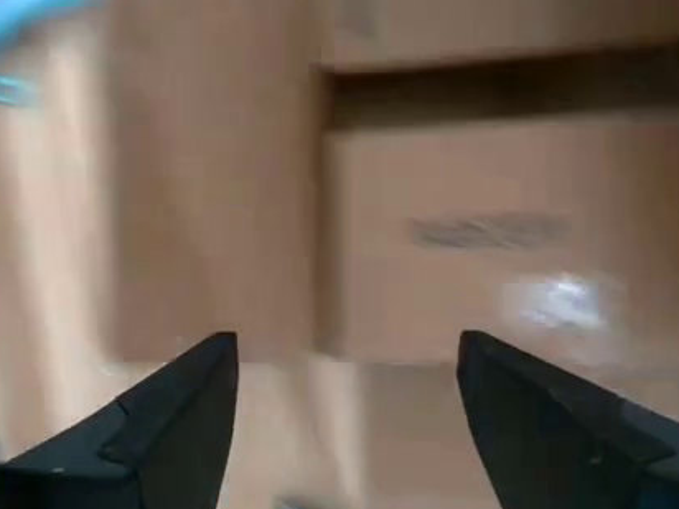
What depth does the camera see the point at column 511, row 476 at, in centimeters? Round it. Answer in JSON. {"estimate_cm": 9}
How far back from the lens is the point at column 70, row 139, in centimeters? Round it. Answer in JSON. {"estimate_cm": 37}
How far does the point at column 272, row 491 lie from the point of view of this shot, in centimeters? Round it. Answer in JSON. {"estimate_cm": 33}
